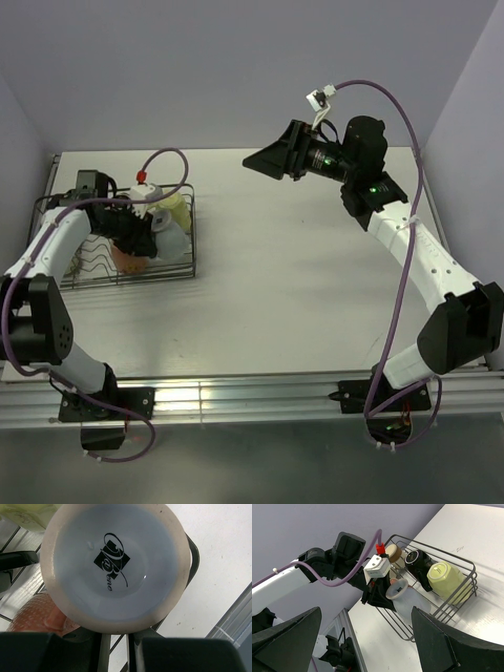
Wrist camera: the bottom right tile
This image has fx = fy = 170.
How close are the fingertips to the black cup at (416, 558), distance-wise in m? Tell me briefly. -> The fingertips are 0.387 m from the black cup at (416, 558).
